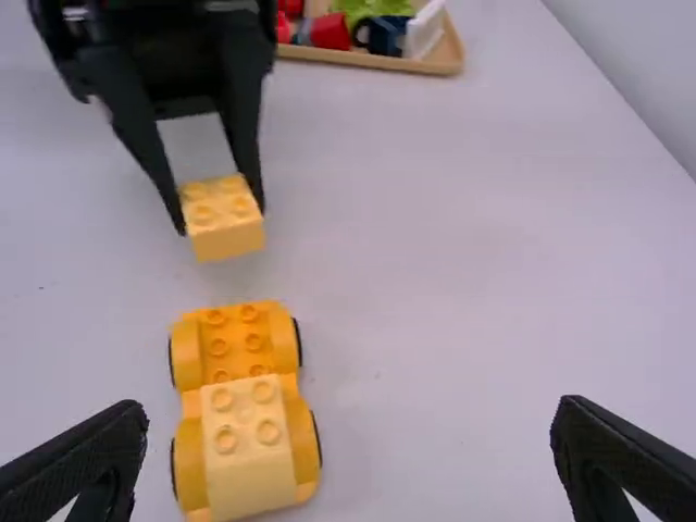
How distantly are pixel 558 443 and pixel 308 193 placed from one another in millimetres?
238

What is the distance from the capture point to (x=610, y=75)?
1.667ft

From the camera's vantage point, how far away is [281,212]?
28.6cm

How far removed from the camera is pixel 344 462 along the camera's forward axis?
7.86 inches

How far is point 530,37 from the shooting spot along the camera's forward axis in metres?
0.516

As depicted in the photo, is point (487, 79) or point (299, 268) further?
point (487, 79)

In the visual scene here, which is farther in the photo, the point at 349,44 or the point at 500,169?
the point at 349,44

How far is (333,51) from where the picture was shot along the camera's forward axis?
15.40 inches

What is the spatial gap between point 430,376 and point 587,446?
15.3 centimetres

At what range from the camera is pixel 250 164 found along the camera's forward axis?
197 millimetres

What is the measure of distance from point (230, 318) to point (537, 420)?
0.557 feet

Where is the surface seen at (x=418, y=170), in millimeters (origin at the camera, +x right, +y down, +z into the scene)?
(54, -75, 334)

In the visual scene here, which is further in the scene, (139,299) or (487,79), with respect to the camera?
(487,79)

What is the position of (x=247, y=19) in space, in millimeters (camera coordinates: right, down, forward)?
(-45, -108, 185)

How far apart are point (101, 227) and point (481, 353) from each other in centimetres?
23.8

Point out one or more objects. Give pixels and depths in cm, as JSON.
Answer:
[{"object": "held block", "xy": [222, 220], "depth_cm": 18.3}]

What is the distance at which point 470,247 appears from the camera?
293mm

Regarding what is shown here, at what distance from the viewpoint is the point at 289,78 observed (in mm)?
382
